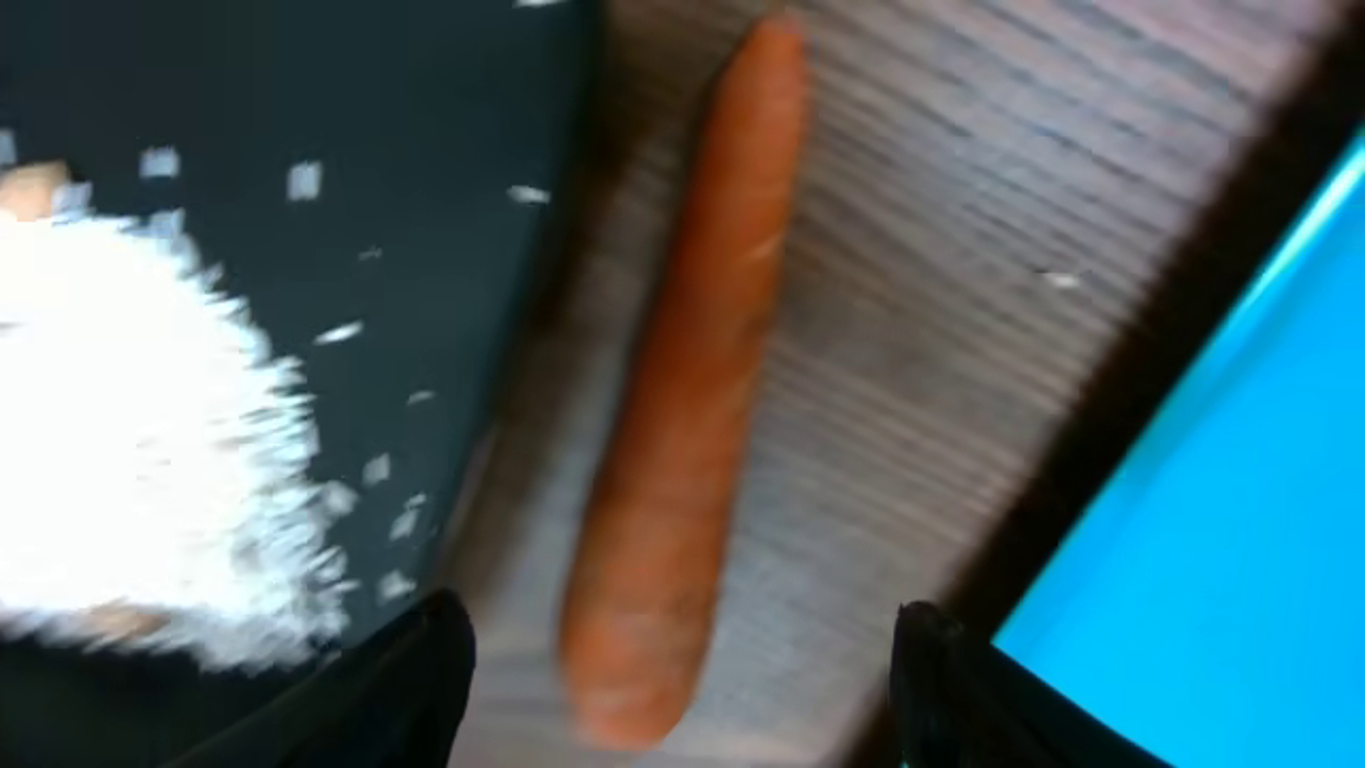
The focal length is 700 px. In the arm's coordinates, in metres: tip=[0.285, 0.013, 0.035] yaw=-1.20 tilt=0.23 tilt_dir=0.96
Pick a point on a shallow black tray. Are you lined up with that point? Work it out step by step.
Shallow black tray: at (427, 173)
Spot straight below the gripper: (703, 524)
Gap right in the picture ≈ -0.051 m
Gap up in the picture ≈ 0.062 m
Picture right, in the arm's axes = (cos(yaw), sin(yaw)) = (cos(-1.20), sin(-1.20)) = (0.362, -0.932)
Picture up, in the arm's axes = (-sin(yaw), cos(yaw)) = (0.932, 0.362)
Move = gap right × picture right + gap up × picture up = -0.051 × (0.362, -0.932) + 0.062 × (0.932, 0.362) = (0.039, 0.070) m
Target = tip + move = (0.285, 0.013) + (0.039, 0.070) = (0.324, 0.083) m
Length of the move = √(0.039² + 0.070²) = 0.080 m
Lined up (within 0.02 m)? 0.080 ≥ 0.02, so no
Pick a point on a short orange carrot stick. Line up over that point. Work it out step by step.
Short orange carrot stick: at (683, 406)
Spot straight below the gripper: (703, 524)
Gap right in the picture ≈ -0.004 m
Gap up in the picture ≈ 0.022 m
Picture right, in the arm's axes = (cos(yaw), sin(yaw)) = (cos(-1.20), sin(-1.20)) = (0.362, -0.932)
Picture up, in the arm's axes = (-sin(yaw), cos(yaw)) = (0.932, 0.362)
Move = gap right × picture right + gap up × picture up = -0.004 × (0.362, -0.932) + 0.022 × (0.932, 0.362) = (0.019, 0.012) m
Target = tip + move = (0.285, 0.013) + (0.019, 0.012) = (0.304, 0.025) m
Length of the move = √(0.019² + 0.012²) = 0.022 m
Already lined up (within 0.02 m)? 0.022 ≥ 0.02, so no
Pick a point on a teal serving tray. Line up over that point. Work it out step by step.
Teal serving tray: at (1216, 491)
Spot straight below the gripper: (703, 524)
Gap right in the picture ≈ 0.090 m
Gap up in the picture ≈ 0.009 m
Picture right, in the arm's axes = (cos(yaw), sin(yaw)) = (cos(-1.20), sin(-1.20)) = (0.362, -0.932)
Picture up, in the arm's axes = (-sin(yaw), cos(yaw)) = (0.932, 0.362)
Move = gap right × picture right + gap up × picture up = 0.090 × (0.362, -0.932) + 0.009 × (0.932, 0.362) = (0.041, -0.081) m
Target = tip + move = (0.285, 0.013) + (0.041, -0.081) = (0.326, -0.068) m
Length of the move = √(0.041² + (-0.081)²) = 0.091 m
Already lined up (within 0.02 m)? 0.091 ≥ 0.02, so no
